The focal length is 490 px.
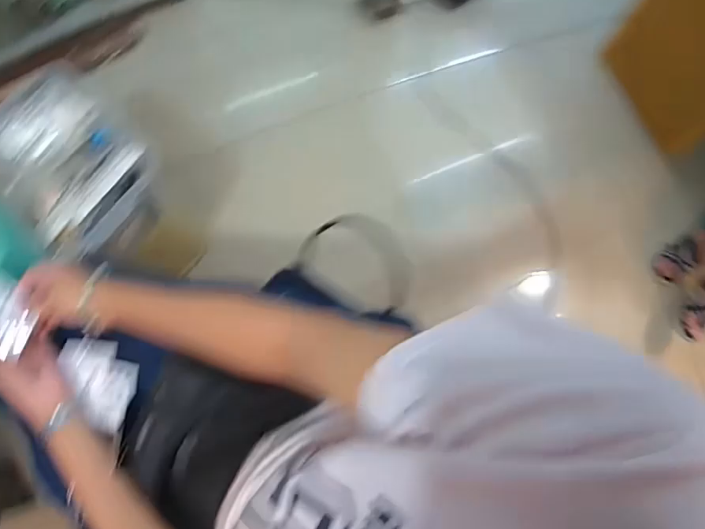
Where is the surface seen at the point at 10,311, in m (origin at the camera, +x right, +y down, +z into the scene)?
(-0.370, 0.063, 0.432)

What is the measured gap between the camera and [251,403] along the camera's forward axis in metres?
0.36

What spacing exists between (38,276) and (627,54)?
123.5 centimetres

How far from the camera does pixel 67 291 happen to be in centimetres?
45.7

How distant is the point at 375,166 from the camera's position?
1199 mm

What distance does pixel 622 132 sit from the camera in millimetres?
1074

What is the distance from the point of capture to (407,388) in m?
0.23

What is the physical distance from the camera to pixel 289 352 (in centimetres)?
36.2

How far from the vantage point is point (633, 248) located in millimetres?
1078

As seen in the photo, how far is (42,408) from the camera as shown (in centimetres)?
40.2

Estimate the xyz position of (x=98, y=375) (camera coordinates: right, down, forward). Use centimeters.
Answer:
(-26.0, 12.3, 44.7)

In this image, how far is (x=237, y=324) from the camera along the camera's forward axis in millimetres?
381

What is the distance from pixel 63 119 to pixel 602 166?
47.42 inches

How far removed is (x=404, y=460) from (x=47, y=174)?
2.327 ft

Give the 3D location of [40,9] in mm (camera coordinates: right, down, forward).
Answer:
(-848, -674, 980)
